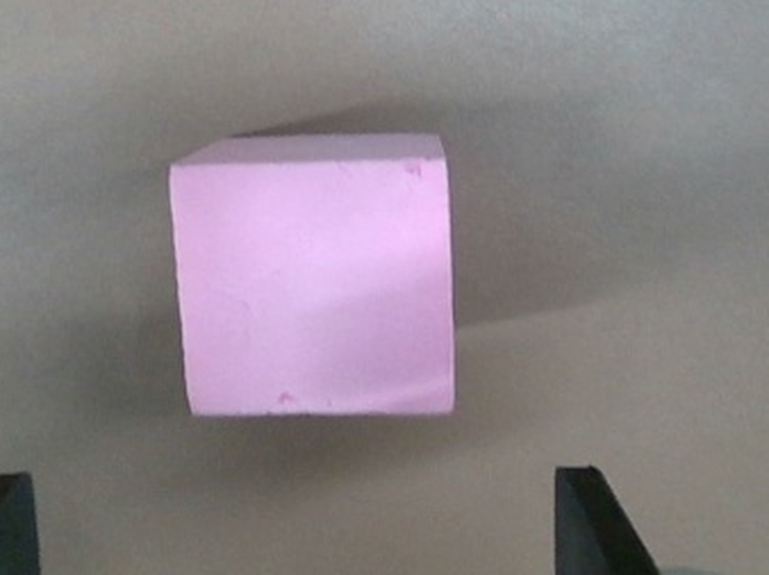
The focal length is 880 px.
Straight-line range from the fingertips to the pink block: 0.056m.
